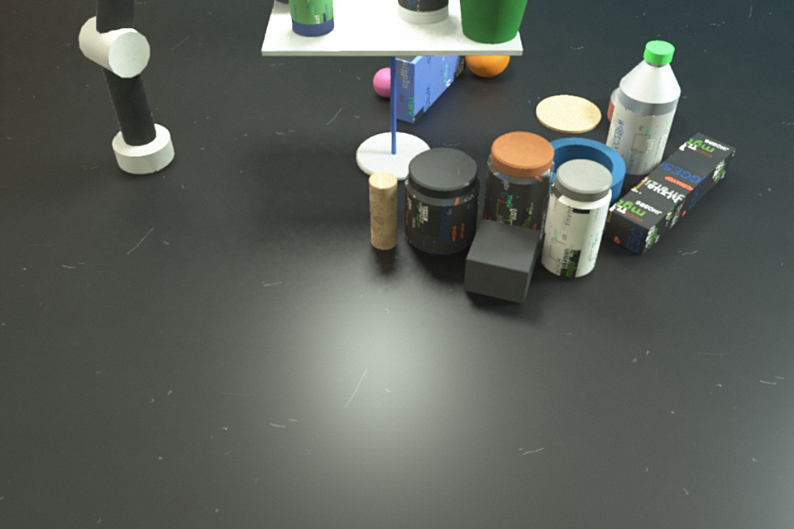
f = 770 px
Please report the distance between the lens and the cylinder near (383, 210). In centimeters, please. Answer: 83 cm
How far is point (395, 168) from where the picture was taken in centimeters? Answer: 97 cm
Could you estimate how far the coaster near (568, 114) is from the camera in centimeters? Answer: 106 cm
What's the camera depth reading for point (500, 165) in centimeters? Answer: 80 cm
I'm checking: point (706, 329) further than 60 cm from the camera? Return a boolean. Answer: true
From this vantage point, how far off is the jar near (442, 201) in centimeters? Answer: 81 cm
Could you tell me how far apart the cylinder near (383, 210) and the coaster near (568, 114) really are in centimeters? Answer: 37 cm
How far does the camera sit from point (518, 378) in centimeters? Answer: 74 cm
